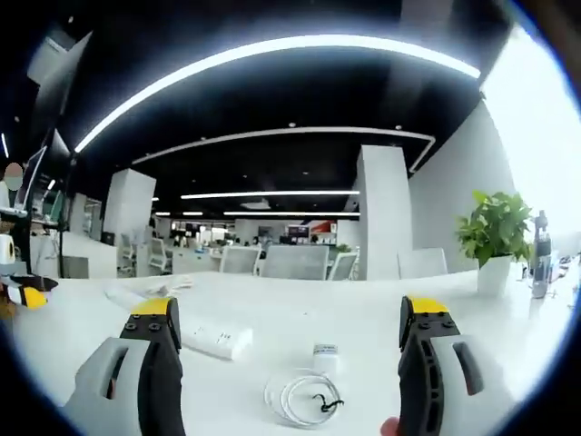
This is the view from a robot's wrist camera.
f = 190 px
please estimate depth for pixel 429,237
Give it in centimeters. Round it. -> 243 cm.
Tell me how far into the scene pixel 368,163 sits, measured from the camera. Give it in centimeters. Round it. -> 288 cm.
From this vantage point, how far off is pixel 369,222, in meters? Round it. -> 2.66 m.
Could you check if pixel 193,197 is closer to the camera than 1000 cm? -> Yes.
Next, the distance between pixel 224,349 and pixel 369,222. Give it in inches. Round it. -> 108 in.
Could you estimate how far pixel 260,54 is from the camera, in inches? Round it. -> 58 in.
